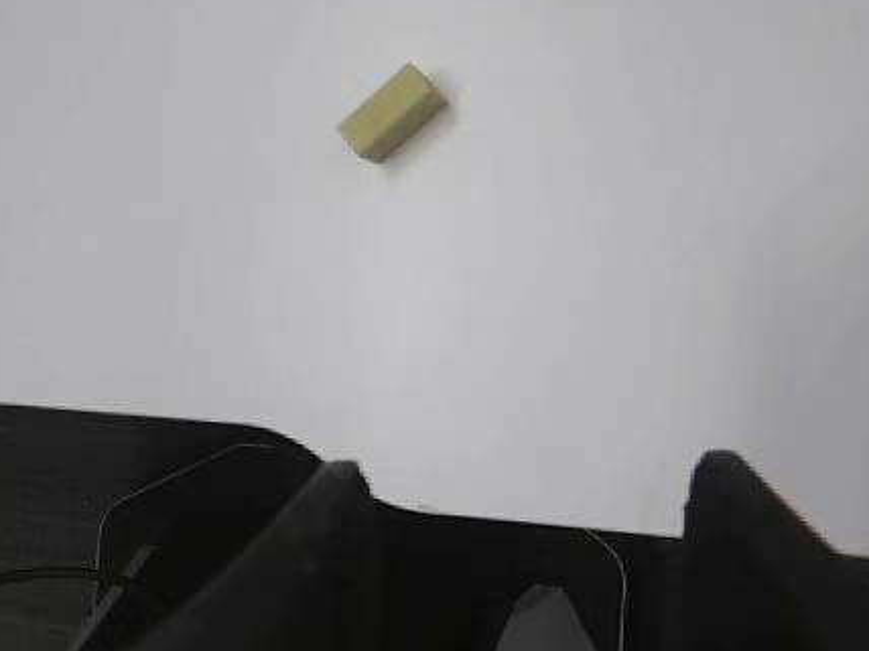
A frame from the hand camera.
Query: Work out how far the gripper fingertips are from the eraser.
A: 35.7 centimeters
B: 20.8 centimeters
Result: B
